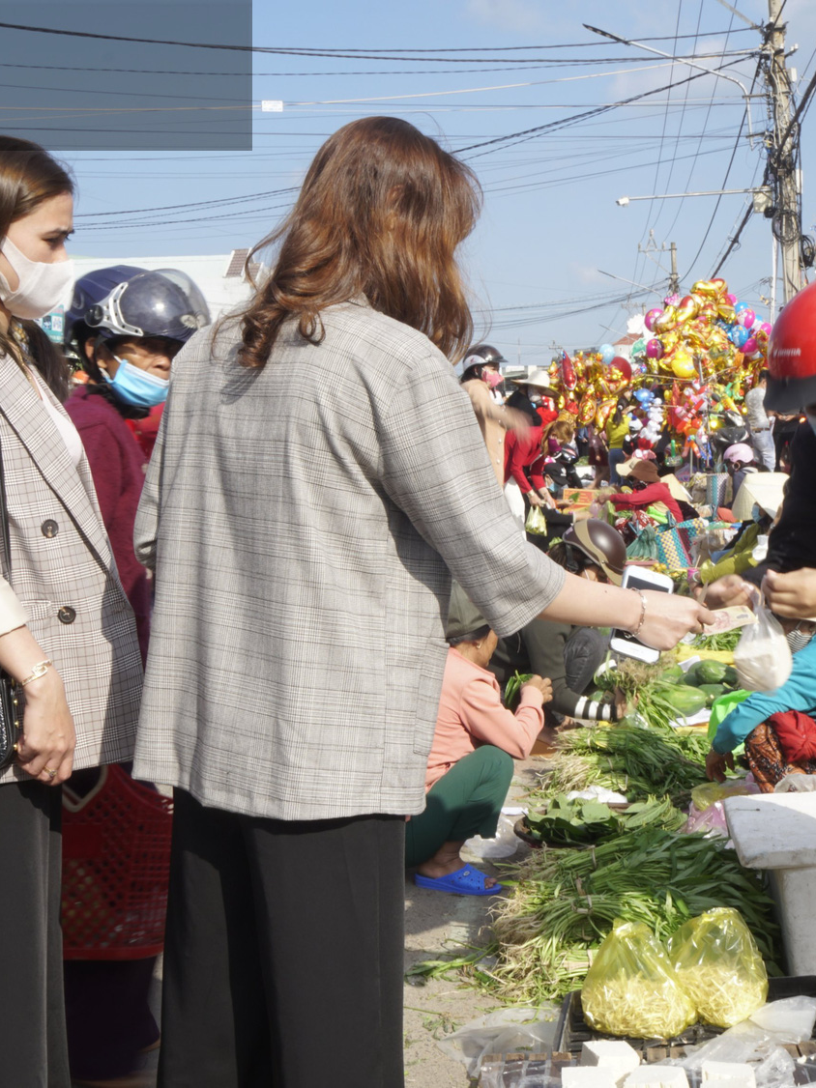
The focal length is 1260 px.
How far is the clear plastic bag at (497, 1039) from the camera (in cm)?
340.4
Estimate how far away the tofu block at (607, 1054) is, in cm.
277.9
